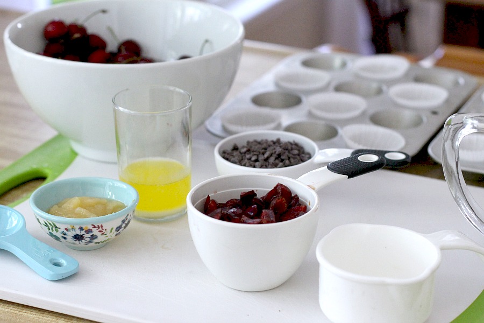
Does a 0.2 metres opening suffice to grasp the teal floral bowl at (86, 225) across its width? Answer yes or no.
Yes
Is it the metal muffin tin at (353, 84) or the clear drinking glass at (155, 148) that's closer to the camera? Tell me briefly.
Should be the clear drinking glass.
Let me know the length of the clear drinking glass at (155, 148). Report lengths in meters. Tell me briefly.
Around 0.106 metres long.
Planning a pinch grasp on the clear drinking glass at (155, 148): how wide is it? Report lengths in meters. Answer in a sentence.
I'd estimate 0.058 metres.
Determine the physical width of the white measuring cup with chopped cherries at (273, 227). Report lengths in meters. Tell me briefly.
About 0.077 metres across.
